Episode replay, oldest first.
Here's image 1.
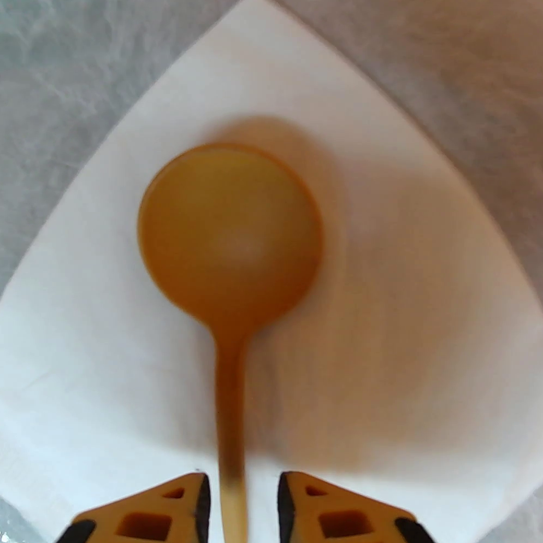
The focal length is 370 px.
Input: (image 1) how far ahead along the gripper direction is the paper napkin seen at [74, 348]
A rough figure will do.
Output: roughly 0.03 m
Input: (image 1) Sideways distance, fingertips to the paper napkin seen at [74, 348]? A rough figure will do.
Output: left by 0.05 m
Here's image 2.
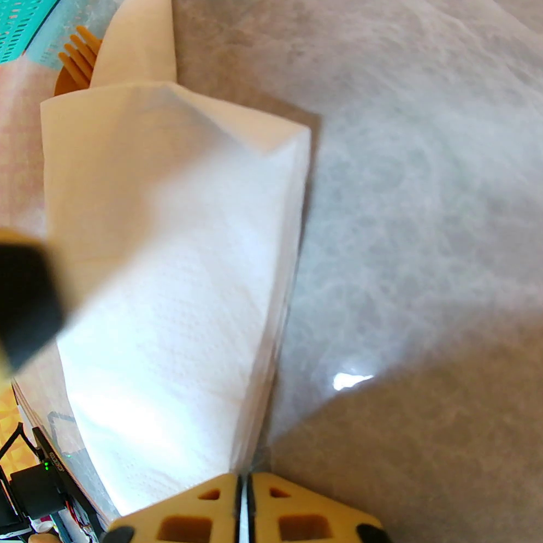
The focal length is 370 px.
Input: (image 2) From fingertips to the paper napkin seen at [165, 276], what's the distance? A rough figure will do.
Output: roughly 0.06 m
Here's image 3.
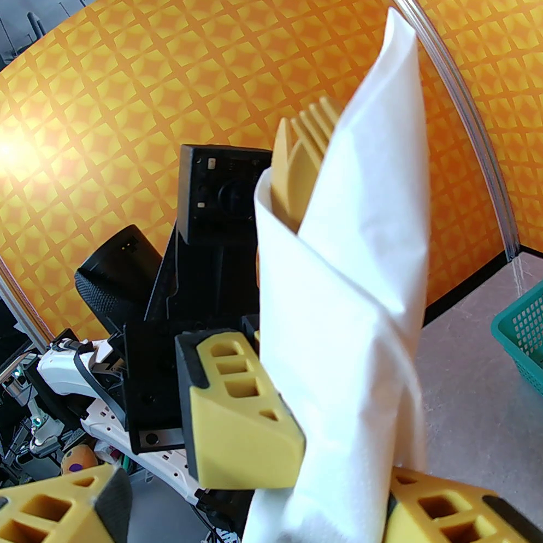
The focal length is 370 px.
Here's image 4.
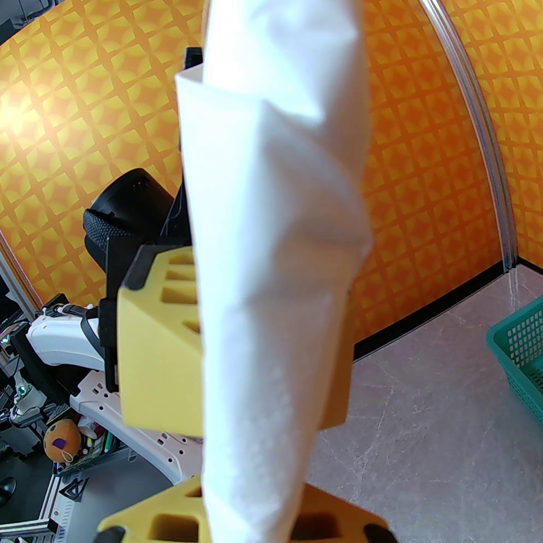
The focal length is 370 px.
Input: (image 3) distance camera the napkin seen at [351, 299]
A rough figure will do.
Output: roughly 0.07 m
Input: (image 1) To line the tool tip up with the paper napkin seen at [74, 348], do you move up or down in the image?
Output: up
